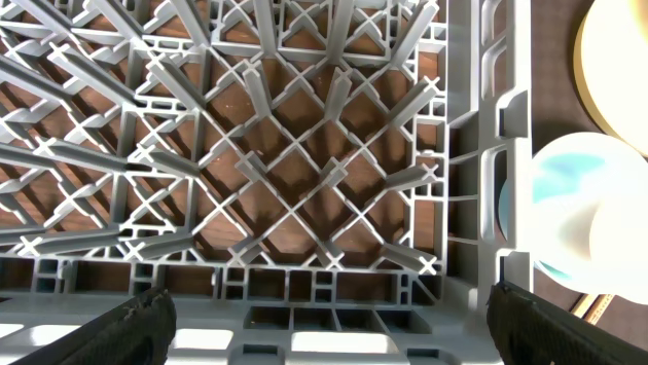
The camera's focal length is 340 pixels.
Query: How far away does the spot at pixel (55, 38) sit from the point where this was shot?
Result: I'd say 0.260 meters.
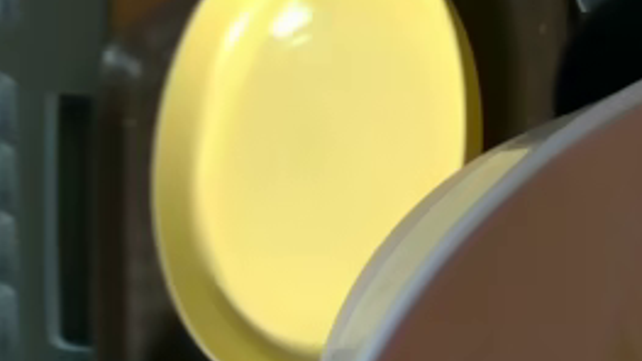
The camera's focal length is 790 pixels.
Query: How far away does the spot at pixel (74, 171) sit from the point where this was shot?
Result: I'd say 0.450 meters.
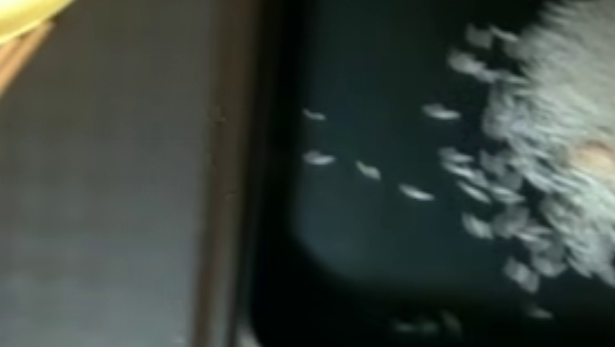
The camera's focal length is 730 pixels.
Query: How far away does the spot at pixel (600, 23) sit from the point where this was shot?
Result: I'd say 0.248 meters.
